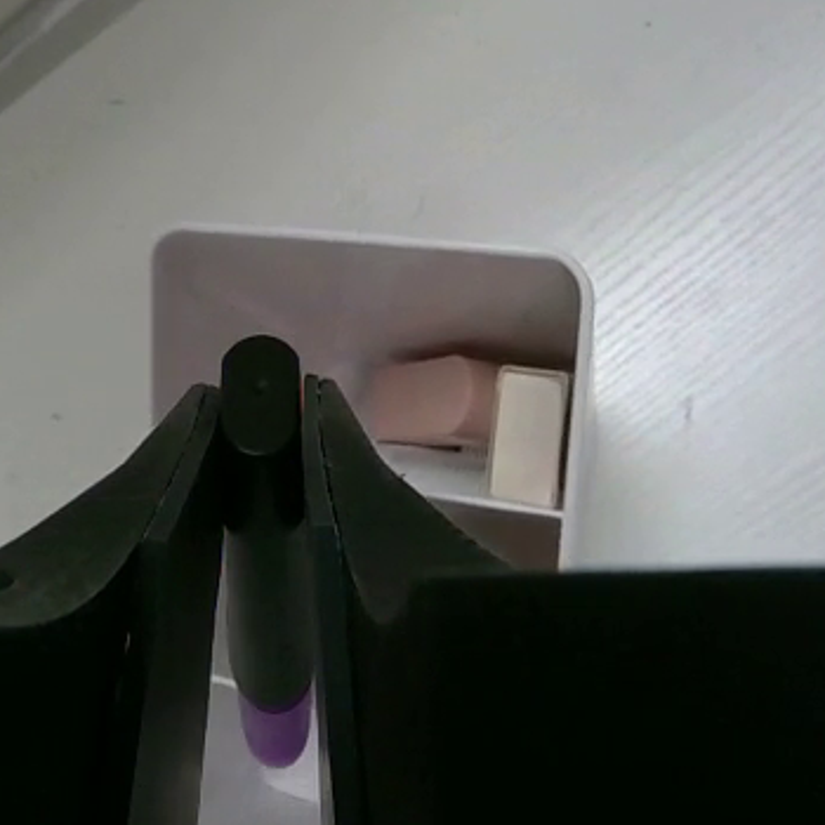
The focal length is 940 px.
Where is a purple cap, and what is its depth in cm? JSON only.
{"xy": [276, 736], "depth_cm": 18.3}
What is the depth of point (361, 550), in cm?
8.1
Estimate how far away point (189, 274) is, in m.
0.213
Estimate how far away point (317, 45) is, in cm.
37.0
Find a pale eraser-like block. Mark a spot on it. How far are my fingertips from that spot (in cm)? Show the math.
Where the fingertips would meet: pixel (266, 403), depth ≈ 14.9 cm
Pale eraser-like block: pixel (432, 399), depth ≈ 25.6 cm
Forward = object depth − fingertip depth = 25.6 − 14.9 = 10.7 cm
Right of the fingertips ≈ 4.2 cm
Down from the fingertips ≈ 1.3 cm
Total distance = √(forward² + right² + down²) = √(10.7² + 4.2² + 1.3²) = 11.6 cm
